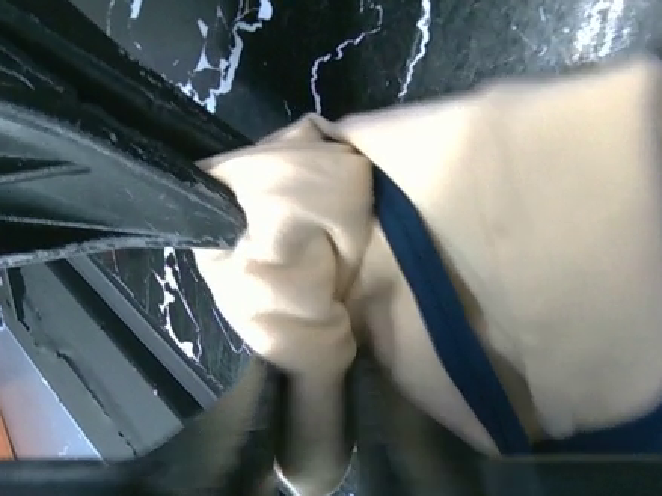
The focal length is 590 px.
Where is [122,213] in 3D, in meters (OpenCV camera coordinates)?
(-0.044, -0.007, 0.124)

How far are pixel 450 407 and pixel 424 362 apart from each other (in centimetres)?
1.7

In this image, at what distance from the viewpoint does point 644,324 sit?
0.088m

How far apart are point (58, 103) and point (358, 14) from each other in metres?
0.060

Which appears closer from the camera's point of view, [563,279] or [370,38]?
[563,279]

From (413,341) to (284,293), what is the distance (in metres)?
0.027

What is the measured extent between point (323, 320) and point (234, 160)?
0.122ft

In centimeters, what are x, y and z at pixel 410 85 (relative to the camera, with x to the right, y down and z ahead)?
(1.5, -3.1, 11.6)

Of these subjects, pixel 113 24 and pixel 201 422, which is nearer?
pixel 201 422

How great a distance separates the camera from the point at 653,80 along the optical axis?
8.3cm

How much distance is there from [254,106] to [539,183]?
8.3 centimetres

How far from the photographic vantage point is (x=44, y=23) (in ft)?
0.366

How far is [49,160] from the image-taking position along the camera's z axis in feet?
0.375

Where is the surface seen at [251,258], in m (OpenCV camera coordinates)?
(-0.016, 0.002, 0.121)

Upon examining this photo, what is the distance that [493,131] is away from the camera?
0.317ft

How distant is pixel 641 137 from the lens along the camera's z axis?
0.082 meters

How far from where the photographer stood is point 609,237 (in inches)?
3.45

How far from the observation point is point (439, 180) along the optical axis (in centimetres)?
10.4

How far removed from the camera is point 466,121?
100 millimetres

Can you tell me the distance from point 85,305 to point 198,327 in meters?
0.114

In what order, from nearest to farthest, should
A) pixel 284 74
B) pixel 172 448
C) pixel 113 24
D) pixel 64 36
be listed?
pixel 172 448, pixel 64 36, pixel 284 74, pixel 113 24

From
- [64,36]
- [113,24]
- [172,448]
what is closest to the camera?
[172,448]

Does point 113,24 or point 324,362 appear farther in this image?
point 113,24
